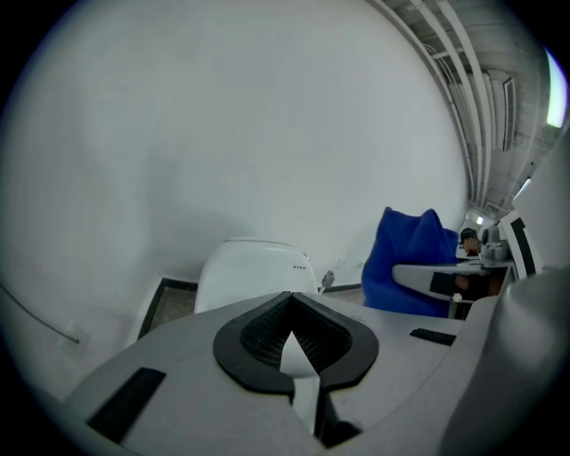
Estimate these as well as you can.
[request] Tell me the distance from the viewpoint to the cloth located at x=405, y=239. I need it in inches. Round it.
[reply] 5 inches
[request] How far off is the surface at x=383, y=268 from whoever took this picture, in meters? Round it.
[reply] 0.13 meters
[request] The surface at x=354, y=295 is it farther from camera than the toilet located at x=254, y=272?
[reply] yes
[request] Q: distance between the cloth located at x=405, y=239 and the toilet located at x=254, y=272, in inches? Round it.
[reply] 16 inches
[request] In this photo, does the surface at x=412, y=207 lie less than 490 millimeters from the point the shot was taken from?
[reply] no
